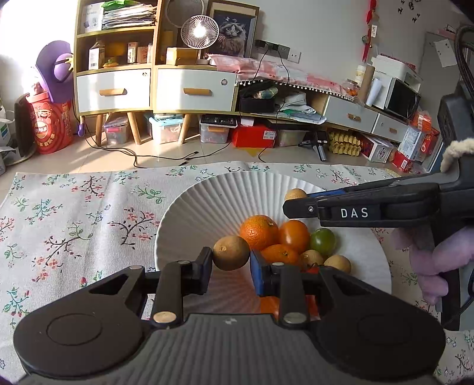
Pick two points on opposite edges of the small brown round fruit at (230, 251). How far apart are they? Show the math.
Real size ~ 2.3 cm
Opposite edges: (230, 235), (232, 270)
Apparent size = sqrt((232 - 230)**2 + (270 - 235)**2) = 35 px
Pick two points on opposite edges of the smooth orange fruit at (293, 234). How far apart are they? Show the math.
Real size ~ 3.1 cm
Opposite edges: (280, 226), (309, 243)
Apparent size = sqrt((309 - 280)**2 + (243 - 226)**2) = 34 px
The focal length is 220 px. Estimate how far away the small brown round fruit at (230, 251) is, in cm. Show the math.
Depth = focal length * real size / apparent size = 220 * 2.3 / 35 = 14.5 cm
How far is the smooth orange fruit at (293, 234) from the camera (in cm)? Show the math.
Depth = focal length * real size / apparent size = 220 * 3.1 / 34 = 20.1 cm
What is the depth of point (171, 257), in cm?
15.0
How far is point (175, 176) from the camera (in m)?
0.29
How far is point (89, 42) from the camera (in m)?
0.65
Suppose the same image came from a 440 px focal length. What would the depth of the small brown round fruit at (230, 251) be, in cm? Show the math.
Depth = focal length * real size / apparent size = 440 * 2.3 / 35 = 28.9 cm
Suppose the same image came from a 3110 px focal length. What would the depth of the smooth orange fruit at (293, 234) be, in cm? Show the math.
Depth = focal length * real size / apparent size = 3110 * 3.1 / 34 = 283.6 cm
